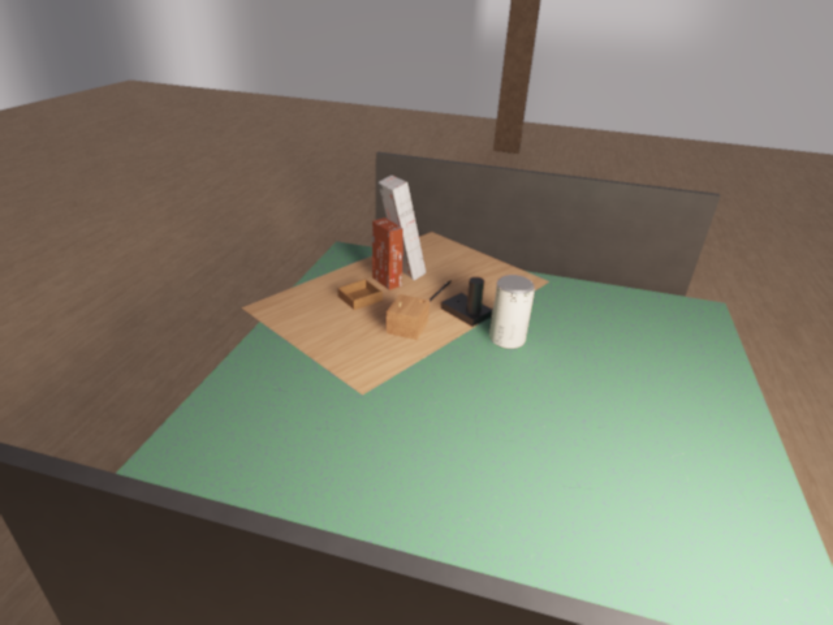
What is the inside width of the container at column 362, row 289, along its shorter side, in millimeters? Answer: Approximately 58 millimetres.
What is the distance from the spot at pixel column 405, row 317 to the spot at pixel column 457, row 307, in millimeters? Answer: Approximately 135 millimetres.
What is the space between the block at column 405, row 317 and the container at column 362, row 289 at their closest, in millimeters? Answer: Approximately 65 millimetres.
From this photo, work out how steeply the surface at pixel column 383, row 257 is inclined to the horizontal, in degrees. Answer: Approximately 90 degrees.
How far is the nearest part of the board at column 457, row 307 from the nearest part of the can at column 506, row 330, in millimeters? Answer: Approximately 36 millimetres.
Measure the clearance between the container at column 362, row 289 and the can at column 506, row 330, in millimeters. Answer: Approximately 237 millimetres.
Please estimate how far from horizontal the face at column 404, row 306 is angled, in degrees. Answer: Approximately 1 degree.
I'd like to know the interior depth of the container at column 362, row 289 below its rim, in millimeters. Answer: Approximately 19 millimetres.
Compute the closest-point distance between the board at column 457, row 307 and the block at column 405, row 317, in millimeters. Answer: Approximately 52 millimetres.
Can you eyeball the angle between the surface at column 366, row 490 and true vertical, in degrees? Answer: Approximately 90 degrees.
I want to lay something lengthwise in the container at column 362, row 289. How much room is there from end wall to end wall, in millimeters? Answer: Approximately 64 millimetres.
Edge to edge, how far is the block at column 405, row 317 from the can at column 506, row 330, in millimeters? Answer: Approximately 122 millimetres.
